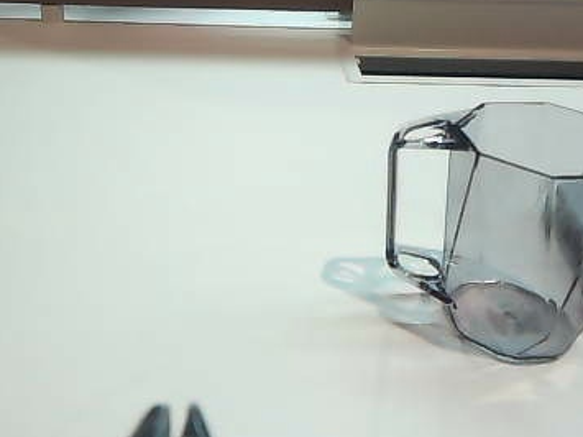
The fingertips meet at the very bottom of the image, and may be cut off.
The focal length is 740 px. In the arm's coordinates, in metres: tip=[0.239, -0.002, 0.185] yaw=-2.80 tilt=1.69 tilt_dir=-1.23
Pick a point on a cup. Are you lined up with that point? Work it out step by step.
Cup: at (524, 229)
Going straight down, the gripper lands: below the image
Offset right in the image ≈ 0.125 m
Offset up in the image ≈ 0.205 m
Image right, in the arm's axes = (cos(yaw), sin(yaw)) = (cos(-2.80), sin(-2.80)) = (-0.942, -0.335)
Image up, in the arm's axes = (-sin(yaw), cos(yaw)) = (0.335, -0.942)
Move = offset right * image right + offset up * image up = 0.125 * (-0.942, -0.335) + 0.205 * (0.335, -0.942) = (-0.049, -0.235) m
Goal = tip + move = (0.239, -0.002) + (-0.049, -0.235) = (0.190, -0.237) m
Length of the move = sqrt((-0.049)^2 + (-0.235)^2) = 0.240 m
Lined up (within 0.02 m)? 0.240 >= 0.02, so no
